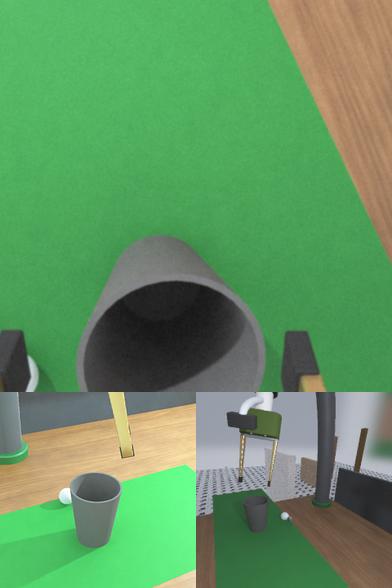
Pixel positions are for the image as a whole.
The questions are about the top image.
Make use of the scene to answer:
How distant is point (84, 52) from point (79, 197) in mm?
82

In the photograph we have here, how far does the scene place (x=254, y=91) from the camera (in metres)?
0.31

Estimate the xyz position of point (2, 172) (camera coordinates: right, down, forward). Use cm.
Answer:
(-11.0, -1.3, 29.9)

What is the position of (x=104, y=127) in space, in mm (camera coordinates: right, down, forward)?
(-53, -39, 301)

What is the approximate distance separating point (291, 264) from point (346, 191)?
57 mm

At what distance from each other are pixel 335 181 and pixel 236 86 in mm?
85

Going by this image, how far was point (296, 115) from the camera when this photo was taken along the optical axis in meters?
0.31

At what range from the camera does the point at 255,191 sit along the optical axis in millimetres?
320

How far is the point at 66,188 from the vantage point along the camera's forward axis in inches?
12.03

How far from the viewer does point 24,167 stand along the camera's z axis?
0.30m

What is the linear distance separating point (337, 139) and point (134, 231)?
134 millimetres

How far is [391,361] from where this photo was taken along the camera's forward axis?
35.5 centimetres

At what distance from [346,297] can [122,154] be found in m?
0.17

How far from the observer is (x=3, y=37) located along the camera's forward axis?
11.24 inches

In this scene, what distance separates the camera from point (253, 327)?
0.22 m

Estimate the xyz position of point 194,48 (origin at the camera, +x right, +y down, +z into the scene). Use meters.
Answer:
(-0.001, -0.083, 0.299)

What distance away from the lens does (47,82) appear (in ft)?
0.96
